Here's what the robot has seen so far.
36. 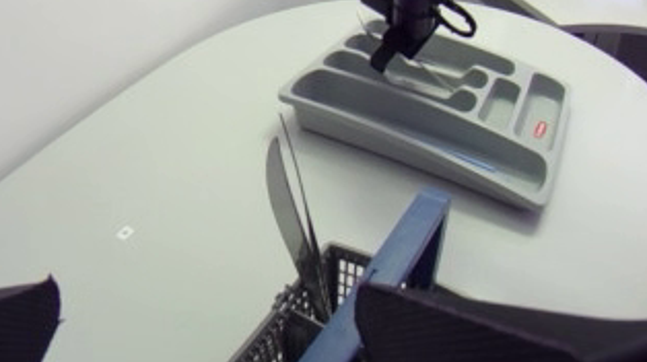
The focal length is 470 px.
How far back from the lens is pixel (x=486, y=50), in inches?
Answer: 27.0 inches
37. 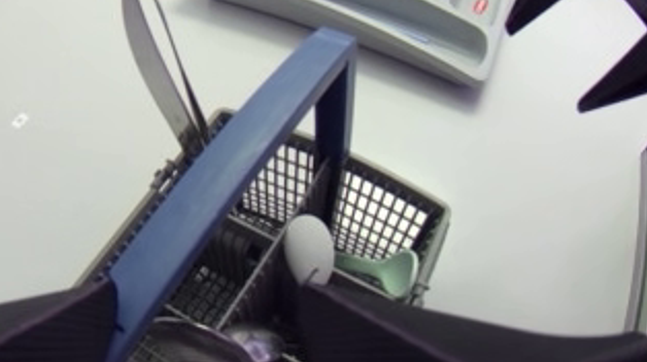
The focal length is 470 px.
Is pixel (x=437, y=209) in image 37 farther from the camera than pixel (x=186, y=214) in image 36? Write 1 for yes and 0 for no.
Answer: 0
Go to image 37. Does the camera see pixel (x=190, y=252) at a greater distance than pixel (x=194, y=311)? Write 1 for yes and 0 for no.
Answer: 0
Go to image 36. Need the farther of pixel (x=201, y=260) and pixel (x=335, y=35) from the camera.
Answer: pixel (x=335, y=35)
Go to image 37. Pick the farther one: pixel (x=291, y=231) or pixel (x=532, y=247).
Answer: pixel (x=532, y=247)
